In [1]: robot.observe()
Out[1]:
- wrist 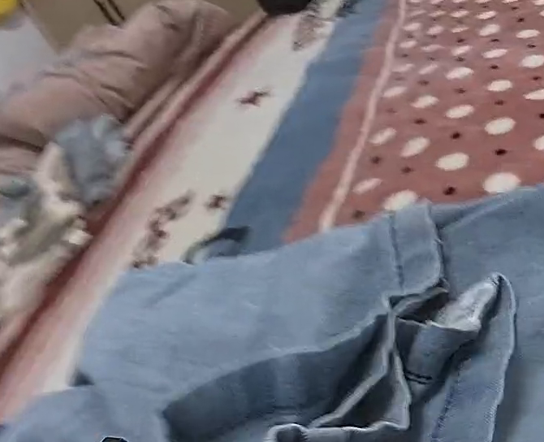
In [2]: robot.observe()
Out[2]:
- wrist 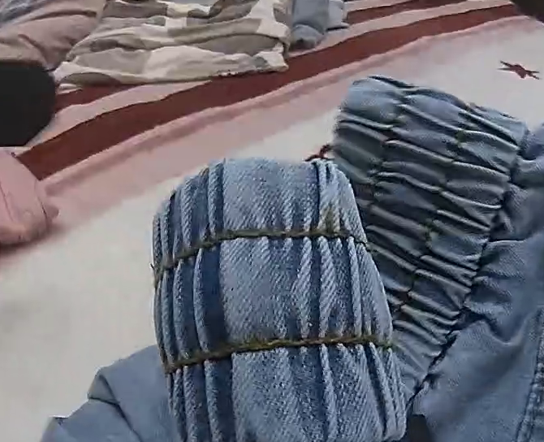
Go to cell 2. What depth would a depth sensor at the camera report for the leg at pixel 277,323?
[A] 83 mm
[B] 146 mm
A
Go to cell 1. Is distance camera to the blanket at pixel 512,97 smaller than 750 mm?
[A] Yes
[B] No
A
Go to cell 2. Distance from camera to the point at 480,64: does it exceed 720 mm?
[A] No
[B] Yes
A
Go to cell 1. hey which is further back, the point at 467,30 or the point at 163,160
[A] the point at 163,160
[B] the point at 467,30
A
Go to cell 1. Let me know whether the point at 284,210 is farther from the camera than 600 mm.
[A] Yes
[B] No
B
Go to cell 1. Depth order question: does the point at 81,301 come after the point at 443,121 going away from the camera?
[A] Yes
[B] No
A
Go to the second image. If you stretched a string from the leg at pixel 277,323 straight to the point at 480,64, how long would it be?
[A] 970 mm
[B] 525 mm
B
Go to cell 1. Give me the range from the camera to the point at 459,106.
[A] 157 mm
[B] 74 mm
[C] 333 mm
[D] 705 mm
C
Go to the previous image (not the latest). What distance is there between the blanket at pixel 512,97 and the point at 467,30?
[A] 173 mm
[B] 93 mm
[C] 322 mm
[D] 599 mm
A
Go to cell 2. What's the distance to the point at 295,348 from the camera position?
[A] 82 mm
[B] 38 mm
A
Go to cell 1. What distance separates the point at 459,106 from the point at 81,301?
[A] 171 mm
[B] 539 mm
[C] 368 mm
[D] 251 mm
C
